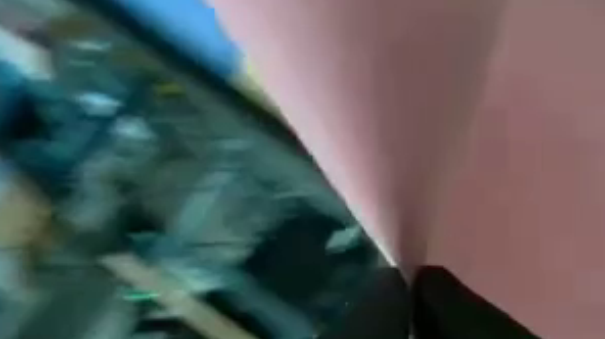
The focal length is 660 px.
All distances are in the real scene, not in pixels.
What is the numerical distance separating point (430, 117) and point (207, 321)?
3324 millimetres

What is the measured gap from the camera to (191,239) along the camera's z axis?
10.360ft

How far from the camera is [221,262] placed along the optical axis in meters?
3.229

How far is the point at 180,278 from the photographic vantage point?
319.1cm

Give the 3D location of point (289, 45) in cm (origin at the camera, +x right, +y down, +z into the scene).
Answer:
(-0.2, -2.0, 11.0)

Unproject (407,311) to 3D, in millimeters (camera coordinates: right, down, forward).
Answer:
(14, 19, 88)

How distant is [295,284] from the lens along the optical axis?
10.420ft

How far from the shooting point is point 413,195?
10.6 cm

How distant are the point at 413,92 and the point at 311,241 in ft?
10.335

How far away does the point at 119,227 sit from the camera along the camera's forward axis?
9.819ft

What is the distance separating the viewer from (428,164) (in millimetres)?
105

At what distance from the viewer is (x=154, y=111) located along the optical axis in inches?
113.36

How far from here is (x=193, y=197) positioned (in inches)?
122.17

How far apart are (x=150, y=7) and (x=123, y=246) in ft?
8.790

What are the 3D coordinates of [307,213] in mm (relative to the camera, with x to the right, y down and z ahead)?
(31, 214, 3224)
